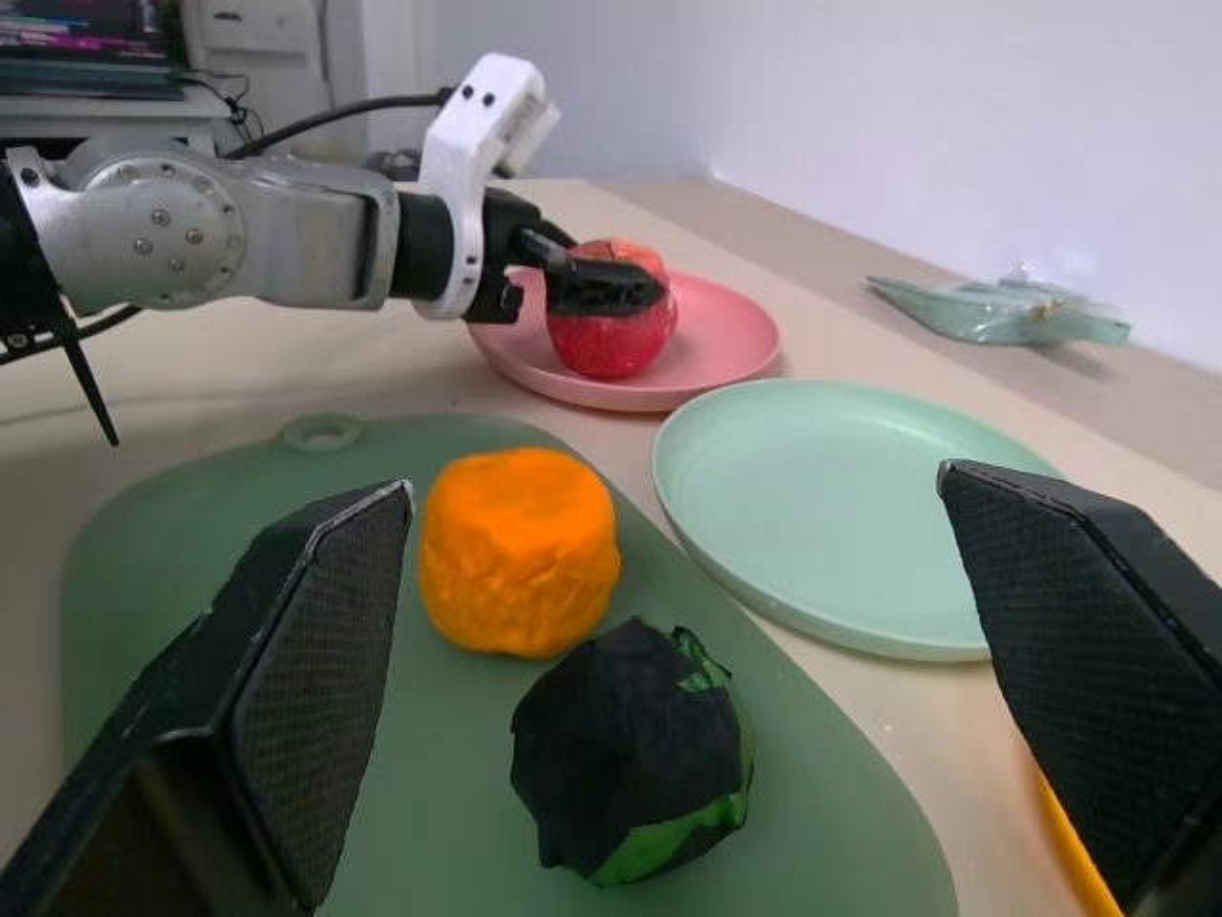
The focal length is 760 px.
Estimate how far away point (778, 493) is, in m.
0.348
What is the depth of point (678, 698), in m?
0.177
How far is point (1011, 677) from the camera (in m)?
0.084
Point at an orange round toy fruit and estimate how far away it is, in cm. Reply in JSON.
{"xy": [520, 558], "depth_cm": 22.5}
